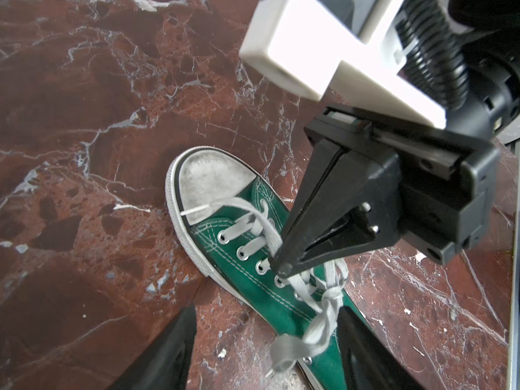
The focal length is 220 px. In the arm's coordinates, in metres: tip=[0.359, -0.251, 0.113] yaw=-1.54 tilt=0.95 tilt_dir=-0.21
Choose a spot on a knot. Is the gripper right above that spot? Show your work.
Knot: at (332, 296)
Spot straight below the gripper: (225, 313)
Offset right in the image ≈ 0.061 m
Offset up in the image ≈ 0.011 m
Image right, in the arm's axes = (cos(yaw), sin(yaw)) = (cos(-1.54), sin(-1.54)) = (0.031, -1.000)
Image up, in the arm's axes = (-sin(yaw), cos(yaw)) = (1.000, 0.031)
Move = offset right × image right + offset up × image up = 0.061 × (0.031, -1.000) + 0.011 × (1.000, 0.031) = (0.013, -0.061) m
Target = tip + move = (0.359, -0.251) + (0.013, -0.061) = (0.372, -0.312) m
Distance to move = √(0.013² + (-0.061)²) = 0.062 m
Lined up (within 0.02 m)? 0.062 ≥ 0.02, so no
